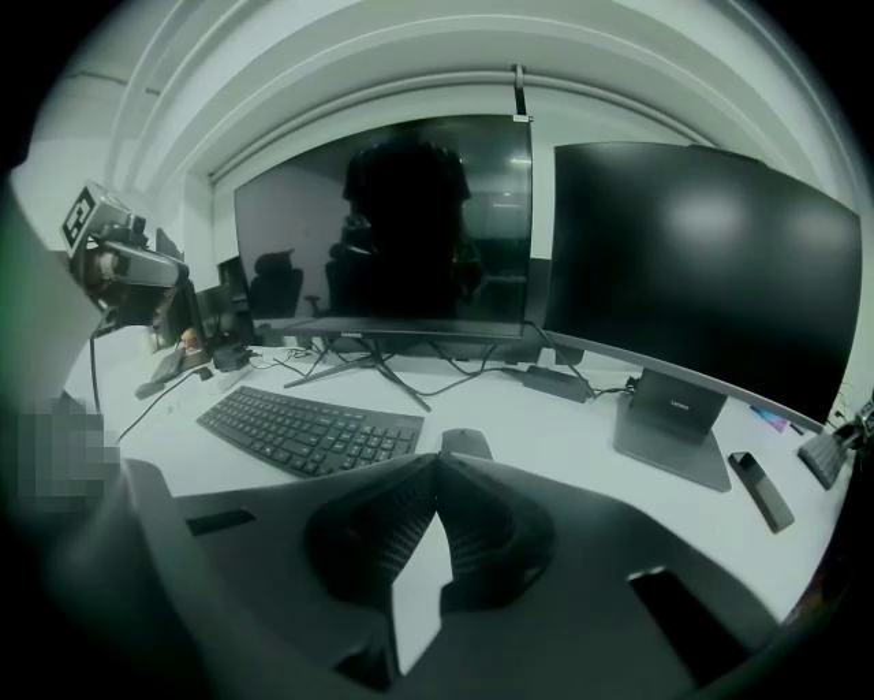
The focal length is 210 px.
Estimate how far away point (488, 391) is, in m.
0.392
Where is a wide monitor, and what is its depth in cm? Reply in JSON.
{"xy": [399, 227], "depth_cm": 29.0}
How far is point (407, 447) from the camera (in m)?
0.245
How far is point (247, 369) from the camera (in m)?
0.463
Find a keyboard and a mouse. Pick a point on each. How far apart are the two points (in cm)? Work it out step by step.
Keyboard: pixel (307, 438), depth ≈ 24.7 cm
Mouse: pixel (462, 440), depth ≈ 25.1 cm
Difference in the image plane ≈ 21.1 cm
Depth difference = 25.1 - 24.7 = 0.4 cm
Straight-line distance = sqrt(difference in the image plane^2 + depth difference^2) = sqrt(21.1^2 + 0.4^2) = 21.1 cm
